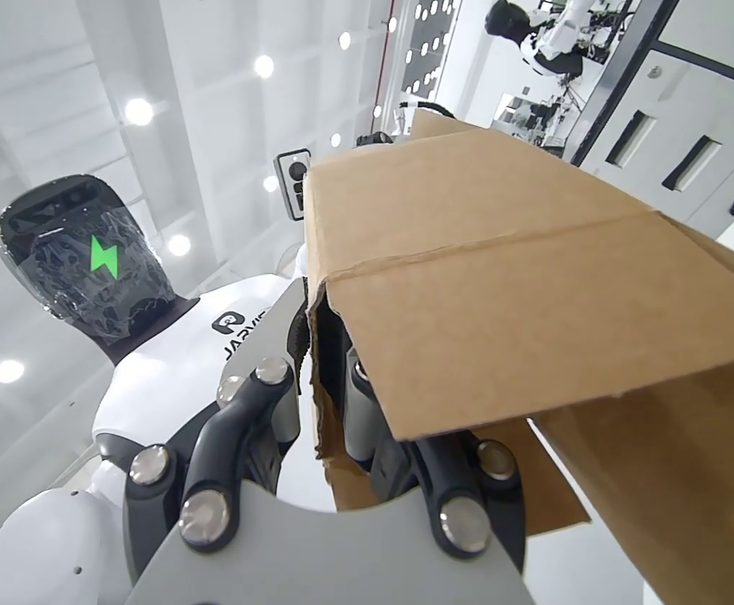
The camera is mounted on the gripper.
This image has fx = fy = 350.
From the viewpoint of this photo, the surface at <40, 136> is two hundred five centimetres away.
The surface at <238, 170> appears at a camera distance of three hundred eighty centimetres.
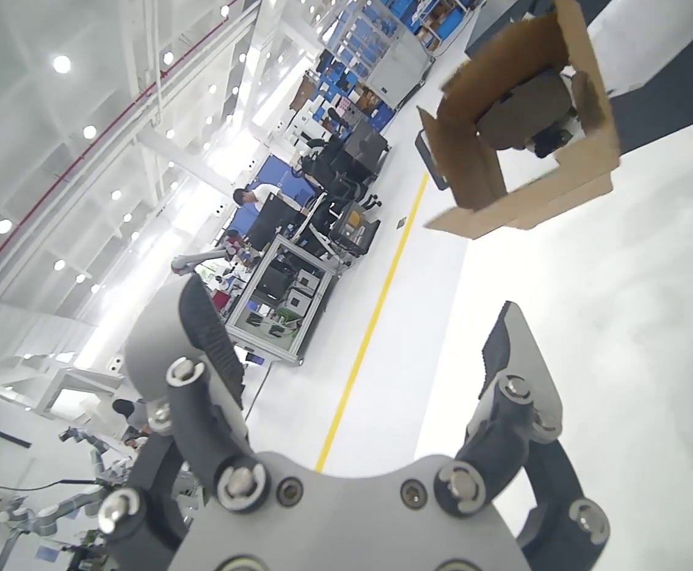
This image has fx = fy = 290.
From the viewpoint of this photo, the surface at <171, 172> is seven hundred seventy-five centimetres away.
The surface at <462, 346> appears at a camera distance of sixty-two centimetres.
